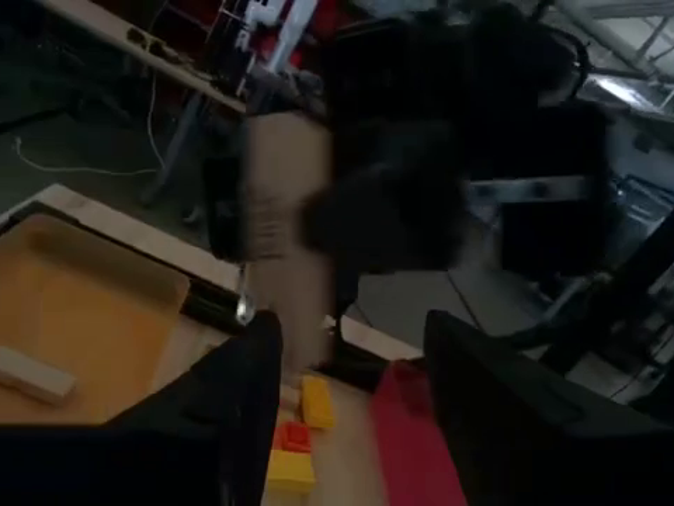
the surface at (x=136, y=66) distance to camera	327.2 cm
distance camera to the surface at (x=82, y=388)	41.1 cm
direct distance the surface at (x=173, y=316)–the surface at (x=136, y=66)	337.0 cm
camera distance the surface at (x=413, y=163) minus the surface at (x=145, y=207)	-231.2 cm
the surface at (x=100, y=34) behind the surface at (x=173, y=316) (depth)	179.1 cm
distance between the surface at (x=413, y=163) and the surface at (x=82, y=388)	39.3 cm
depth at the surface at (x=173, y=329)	54.6 cm
